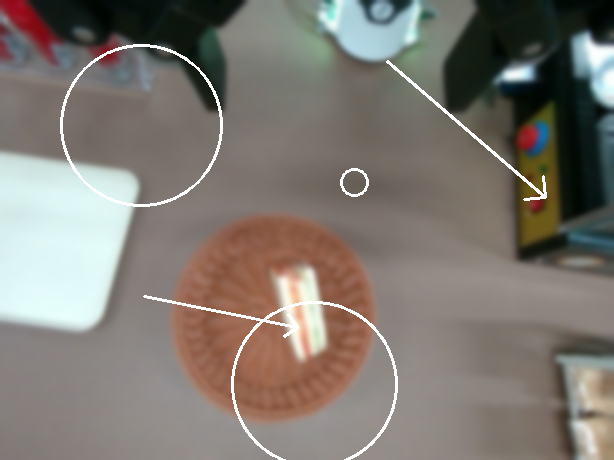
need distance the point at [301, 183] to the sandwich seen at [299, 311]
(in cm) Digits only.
24.7
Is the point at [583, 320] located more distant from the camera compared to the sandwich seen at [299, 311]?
Yes
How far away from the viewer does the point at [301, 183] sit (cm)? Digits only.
65.8
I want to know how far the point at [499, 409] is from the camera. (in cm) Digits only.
57.4
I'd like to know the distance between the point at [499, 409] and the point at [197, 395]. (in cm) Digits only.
46.4
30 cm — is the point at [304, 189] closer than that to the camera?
No
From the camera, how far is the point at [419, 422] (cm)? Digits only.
56.1
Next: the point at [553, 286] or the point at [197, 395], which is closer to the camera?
point at [197, 395]
